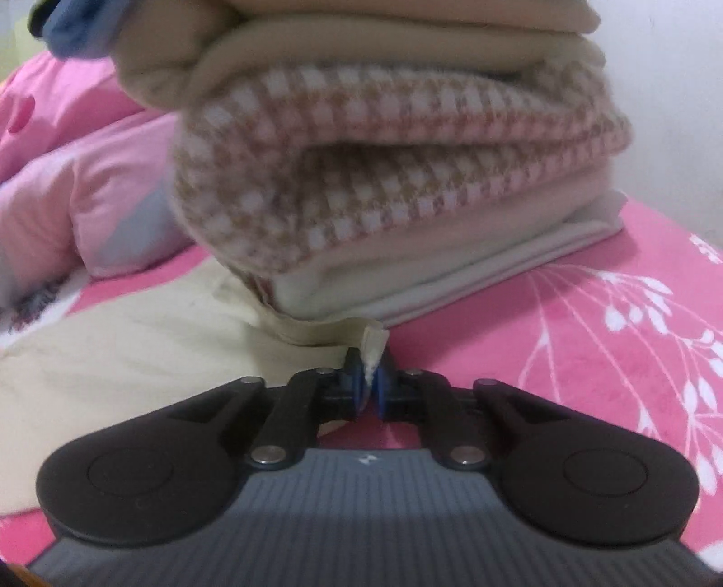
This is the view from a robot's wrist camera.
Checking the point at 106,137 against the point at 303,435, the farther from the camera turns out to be the point at 106,137.
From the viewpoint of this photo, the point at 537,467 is 2 in away.
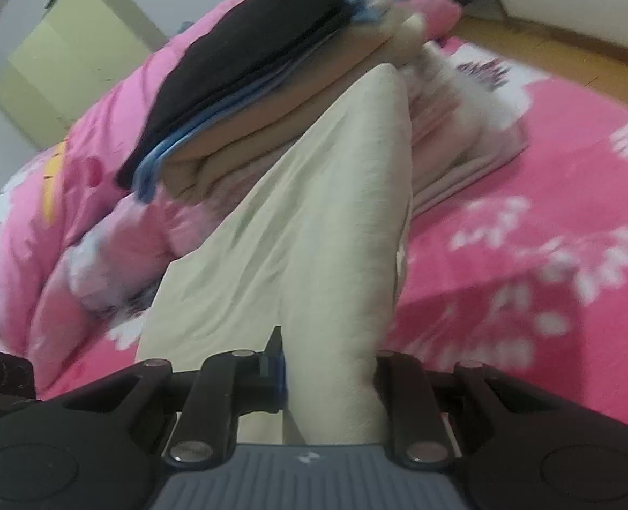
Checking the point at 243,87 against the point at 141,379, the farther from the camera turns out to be the point at 243,87.
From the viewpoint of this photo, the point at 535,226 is 9 in away.
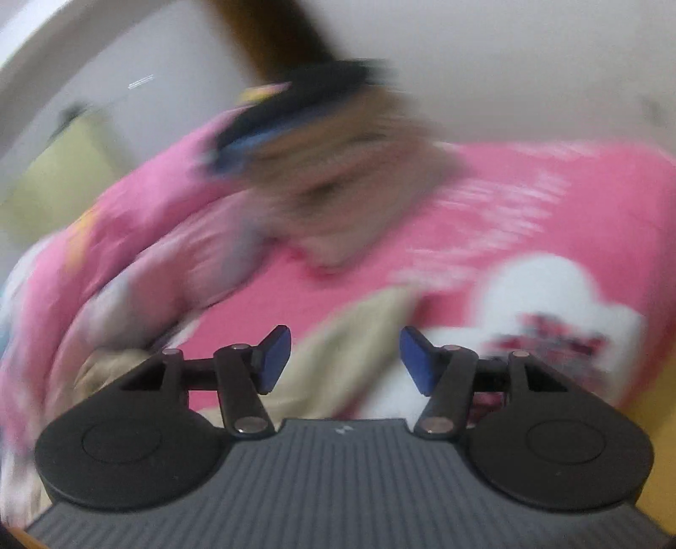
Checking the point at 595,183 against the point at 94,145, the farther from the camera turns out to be the point at 94,145.
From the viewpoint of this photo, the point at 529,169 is 13 in away.
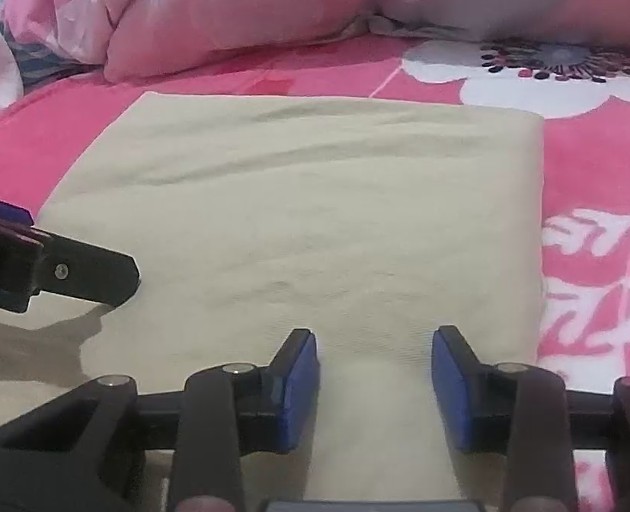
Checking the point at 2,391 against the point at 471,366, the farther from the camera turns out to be the point at 2,391.
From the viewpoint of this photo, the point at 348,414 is 5 in away.
